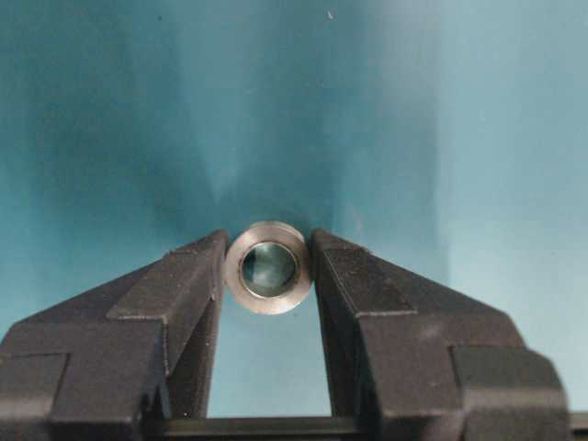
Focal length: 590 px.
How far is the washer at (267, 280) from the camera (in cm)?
17.8
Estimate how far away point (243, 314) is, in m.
0.16
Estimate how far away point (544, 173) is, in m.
0.16
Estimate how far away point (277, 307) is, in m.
0.17
